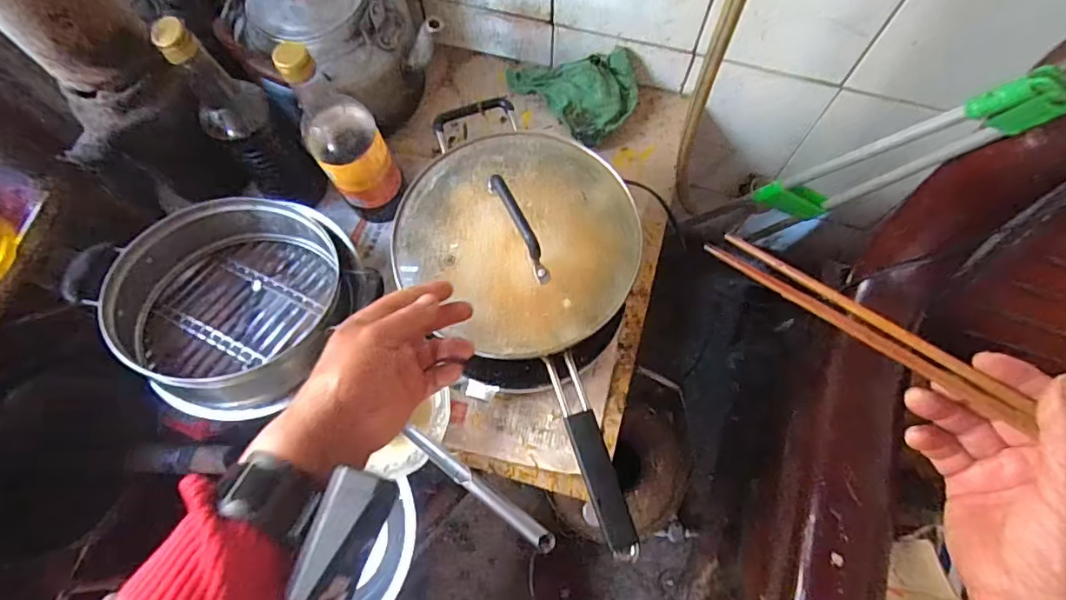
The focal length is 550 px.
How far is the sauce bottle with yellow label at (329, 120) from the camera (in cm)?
65.7
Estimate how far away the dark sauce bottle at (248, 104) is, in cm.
65.0
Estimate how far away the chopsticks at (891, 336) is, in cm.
31.8
